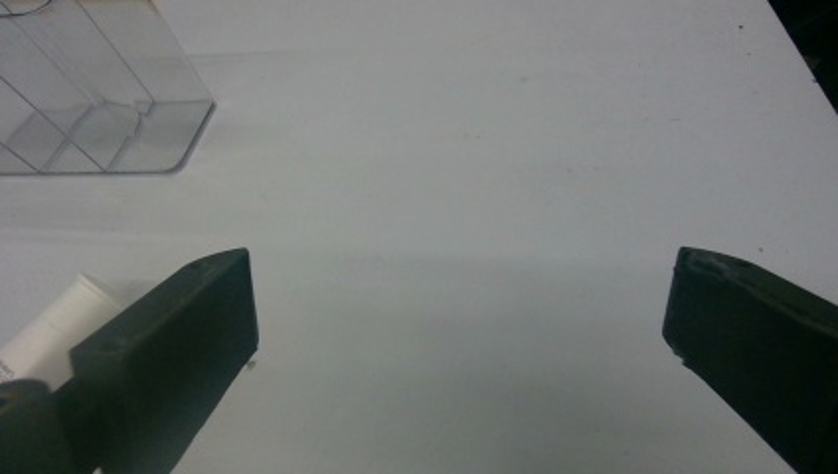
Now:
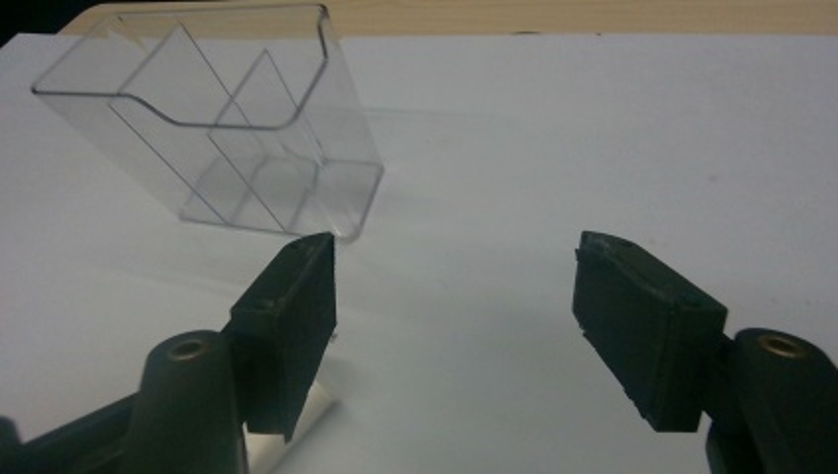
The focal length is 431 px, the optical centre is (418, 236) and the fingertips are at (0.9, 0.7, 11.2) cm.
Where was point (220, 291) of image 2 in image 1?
[29, 238]
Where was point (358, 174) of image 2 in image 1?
[187, 112]
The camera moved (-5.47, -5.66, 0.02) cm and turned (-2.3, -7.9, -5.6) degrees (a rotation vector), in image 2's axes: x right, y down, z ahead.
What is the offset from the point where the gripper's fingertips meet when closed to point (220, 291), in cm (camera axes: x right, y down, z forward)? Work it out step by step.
Same point in image 1: (29, 238)
Lens distortion: small
With the camera's turn undone = (29, 238) rotated by (2.3, 7.9, 5.6) degrees = (127, 190)
Parallax in y = 190 - 291 = -101 px
Pixels from centre = 190 - 236 = -46 px
Depth = (focal length * move down - pixels from centre * move ahead) / parallax = (431 * (-5.66) - (-46) * 0.02) / (-101) = (-2439.46 - (-0.92)) / (-101) = -2438.54 / (-101) = 24.1 cm
Right of the camera = (x - centre x) * depth / focal length = (220 - 418) * 24.1 / 431 = -11.1 cm
Down from the camera = (y - centre y) * depth / focal length = (291 - 236) * 24.1 / 431 = 3.1 cm
Offset = (right, down, depth) - fingertips = (-11.1, 3.1, 24.1) - (0.9, 0.7, 11.2) = (-12.0, 2.4, 12.9) cm
Would the fingertips close on that exact spot? no
